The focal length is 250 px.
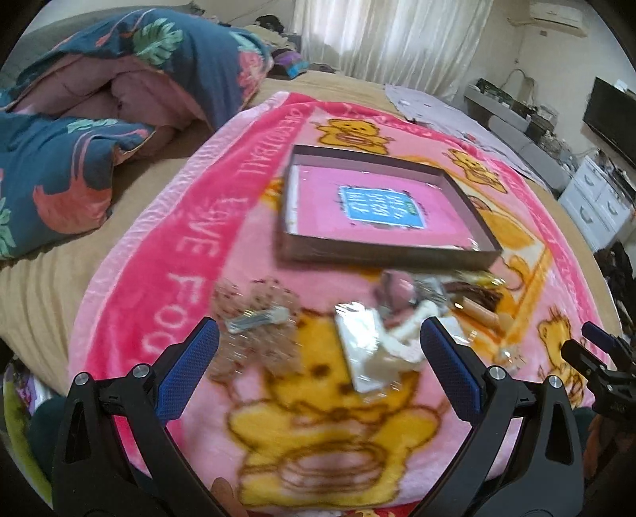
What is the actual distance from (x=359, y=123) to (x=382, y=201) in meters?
0.380

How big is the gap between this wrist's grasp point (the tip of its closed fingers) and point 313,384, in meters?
0.084

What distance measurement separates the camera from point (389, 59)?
193.2 cm

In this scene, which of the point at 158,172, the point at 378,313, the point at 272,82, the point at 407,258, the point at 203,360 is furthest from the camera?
the point at 272,82

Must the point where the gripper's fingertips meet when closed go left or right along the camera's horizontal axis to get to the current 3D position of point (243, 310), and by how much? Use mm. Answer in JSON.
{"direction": "left", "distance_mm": 58}

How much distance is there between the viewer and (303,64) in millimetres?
1162

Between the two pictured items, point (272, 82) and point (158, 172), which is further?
point (272, 82)

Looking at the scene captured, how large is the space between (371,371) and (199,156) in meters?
0.417

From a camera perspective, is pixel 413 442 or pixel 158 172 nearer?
pixel 413 442

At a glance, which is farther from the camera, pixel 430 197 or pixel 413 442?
pixel 430 197

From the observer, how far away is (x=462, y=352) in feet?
0.256

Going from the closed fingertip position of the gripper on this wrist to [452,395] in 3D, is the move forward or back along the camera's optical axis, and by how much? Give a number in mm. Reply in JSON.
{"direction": "back", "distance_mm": 59}

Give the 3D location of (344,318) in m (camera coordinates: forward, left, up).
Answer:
(0.207, -0.023, -0.057)

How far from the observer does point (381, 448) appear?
0.150 metres

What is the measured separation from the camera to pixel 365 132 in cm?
57.3

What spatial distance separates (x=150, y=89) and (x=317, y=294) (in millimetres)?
499

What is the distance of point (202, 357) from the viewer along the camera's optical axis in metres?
0.089

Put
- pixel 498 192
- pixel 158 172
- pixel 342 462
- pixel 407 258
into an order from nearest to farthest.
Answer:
1. pixel 342 462
2. pixel 407 258
3. pixel 158 172
4. pixel 498 192

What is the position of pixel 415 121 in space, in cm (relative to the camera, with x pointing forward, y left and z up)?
(74.3, -35.3, 47.8)

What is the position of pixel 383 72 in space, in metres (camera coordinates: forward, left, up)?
(2.065, -0.721, 1.961)

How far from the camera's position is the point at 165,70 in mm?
267

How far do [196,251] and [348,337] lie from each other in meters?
0.188

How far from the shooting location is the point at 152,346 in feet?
0.581

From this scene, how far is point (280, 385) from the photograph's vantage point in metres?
0.173

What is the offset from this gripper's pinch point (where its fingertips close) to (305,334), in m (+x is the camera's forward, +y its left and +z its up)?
(0.075, 0.011, -0.036)

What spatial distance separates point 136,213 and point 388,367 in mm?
384

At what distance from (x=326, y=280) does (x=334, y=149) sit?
256 millimetres
